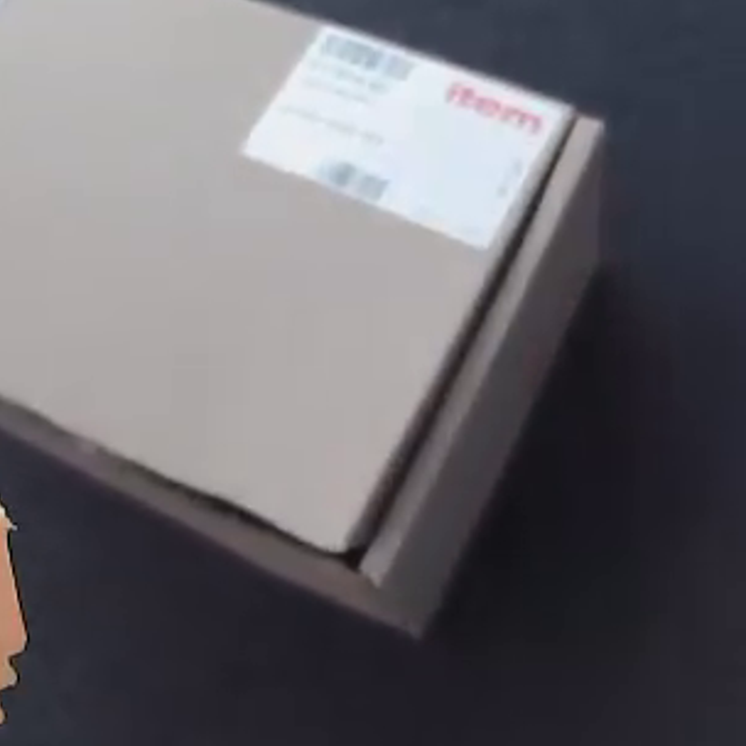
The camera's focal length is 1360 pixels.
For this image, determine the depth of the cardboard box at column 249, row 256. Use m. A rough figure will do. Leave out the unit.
0.32
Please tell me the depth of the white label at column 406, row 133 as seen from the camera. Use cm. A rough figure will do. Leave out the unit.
33
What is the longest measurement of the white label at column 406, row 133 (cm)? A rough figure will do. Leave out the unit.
7
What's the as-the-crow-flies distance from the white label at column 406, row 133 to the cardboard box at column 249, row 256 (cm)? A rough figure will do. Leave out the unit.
5
